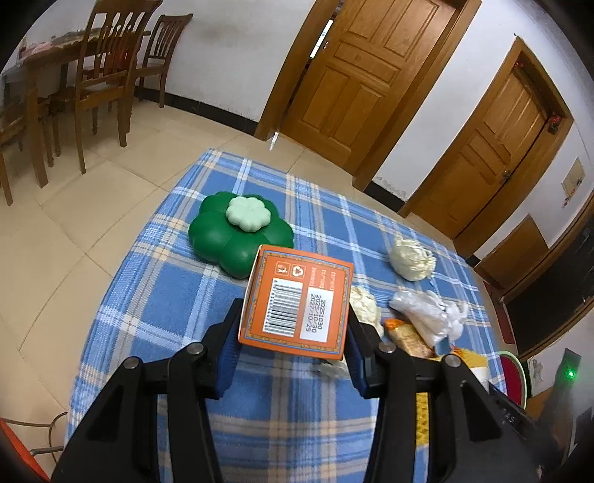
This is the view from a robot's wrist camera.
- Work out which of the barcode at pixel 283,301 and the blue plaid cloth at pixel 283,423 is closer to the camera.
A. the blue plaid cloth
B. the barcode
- B. the barcode
